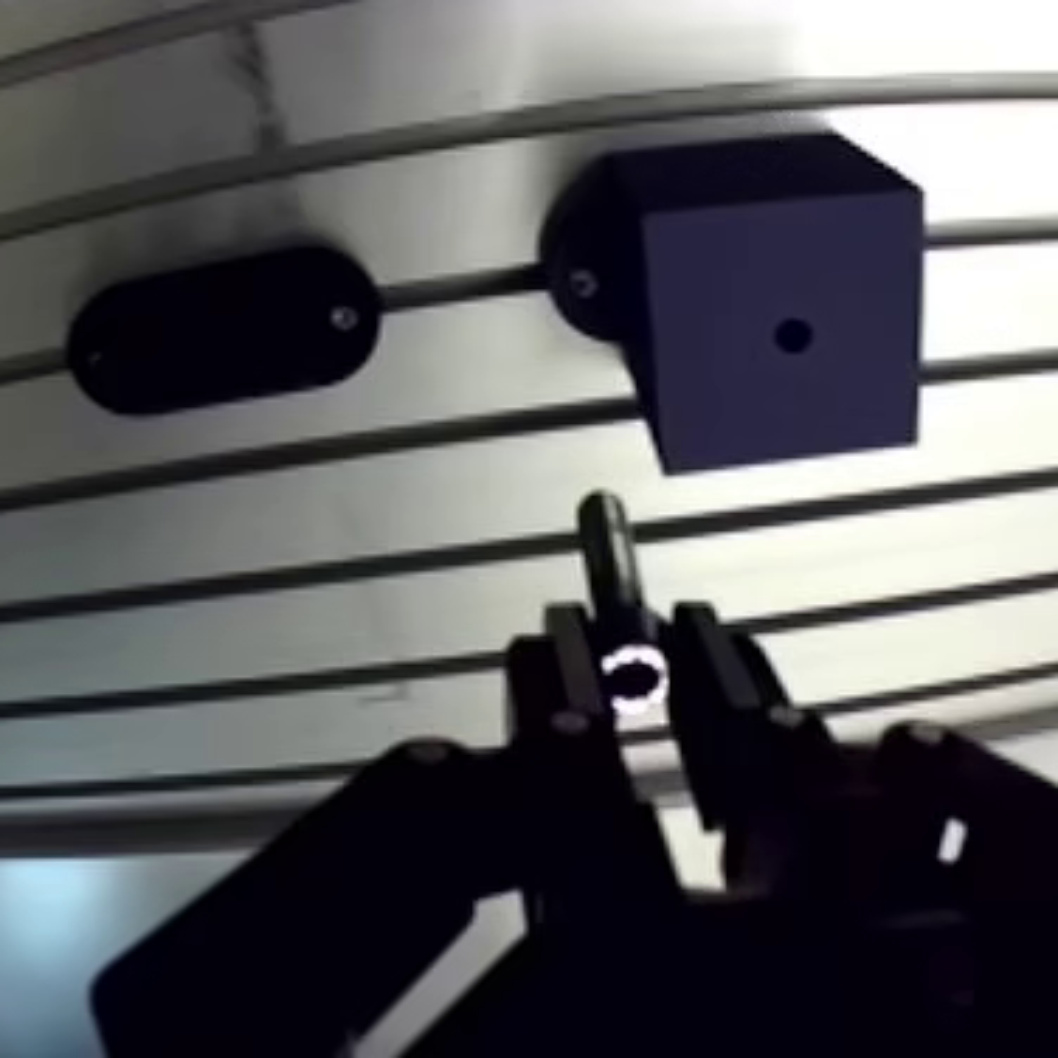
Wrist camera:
### Can I get the width of the black oval holder? Reply in plain English.
The estimated width of the black oval holder is 4.6 centimeters.

### Say which is more distant from the camera: the dark blue block or the black oval holder. Reply in plain English.
Looking at the dark blue block and the black oval holder, the one further back is the black oval holder.

